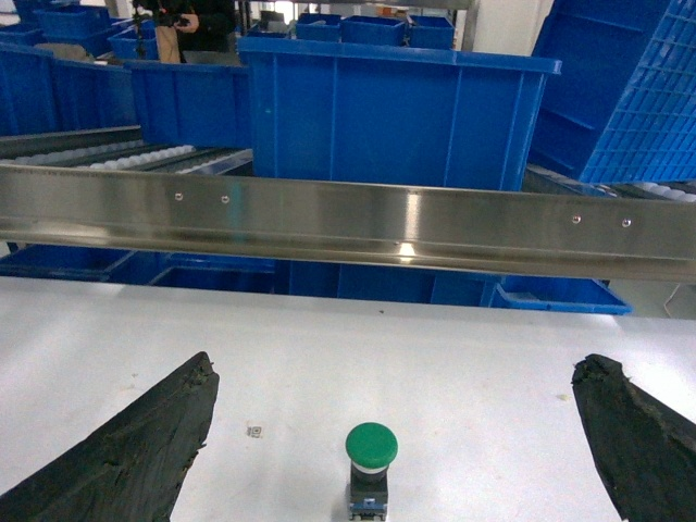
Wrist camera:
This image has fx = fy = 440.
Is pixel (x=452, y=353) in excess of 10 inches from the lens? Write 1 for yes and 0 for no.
1
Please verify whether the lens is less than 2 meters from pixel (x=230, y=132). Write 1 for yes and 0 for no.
1
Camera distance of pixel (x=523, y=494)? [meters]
0.361 meters.
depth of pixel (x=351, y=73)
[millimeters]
465 millimeters.
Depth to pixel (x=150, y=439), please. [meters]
0.072 meters.
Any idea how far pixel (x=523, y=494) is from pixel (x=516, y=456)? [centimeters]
3.8 centimeters.
